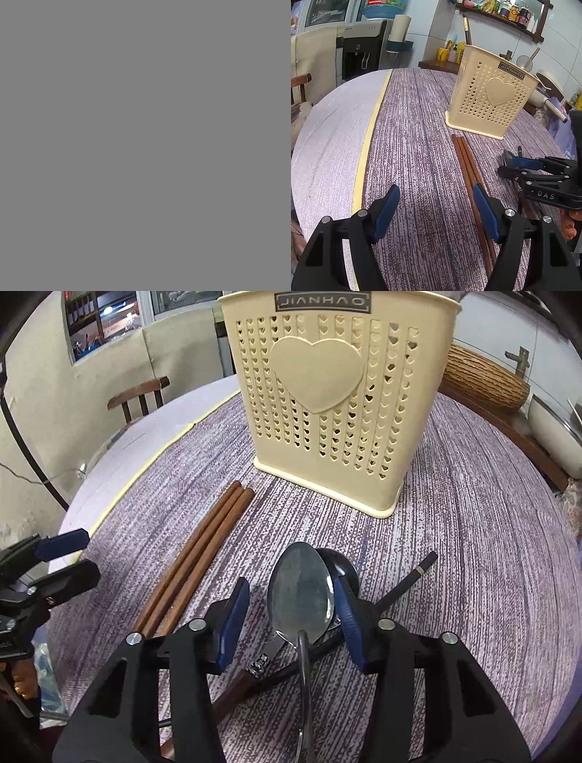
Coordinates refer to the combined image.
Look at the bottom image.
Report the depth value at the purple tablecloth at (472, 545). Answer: 14.2 cm.
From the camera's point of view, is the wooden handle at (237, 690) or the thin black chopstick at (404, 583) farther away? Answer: The thin black chopstick.
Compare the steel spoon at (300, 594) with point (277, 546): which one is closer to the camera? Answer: The steel spoon at (300, 594).
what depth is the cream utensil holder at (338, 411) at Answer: 11.9 cm.
